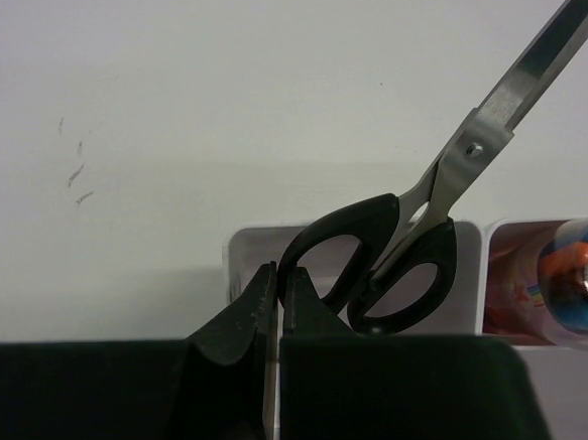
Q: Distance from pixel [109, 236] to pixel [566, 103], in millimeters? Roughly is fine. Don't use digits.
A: Three hundred seventy-seven millimetres
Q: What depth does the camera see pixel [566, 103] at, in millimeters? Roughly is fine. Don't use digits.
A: Three hundred thirty millimetres
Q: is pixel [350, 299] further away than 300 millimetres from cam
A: No
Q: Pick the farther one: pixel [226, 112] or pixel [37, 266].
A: Pixel [226, 112]
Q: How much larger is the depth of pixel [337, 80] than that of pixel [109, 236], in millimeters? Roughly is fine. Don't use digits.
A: Forty-nine millimetres
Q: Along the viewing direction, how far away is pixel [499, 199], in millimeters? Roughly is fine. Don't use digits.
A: Two hundred ninety-nine millimetres
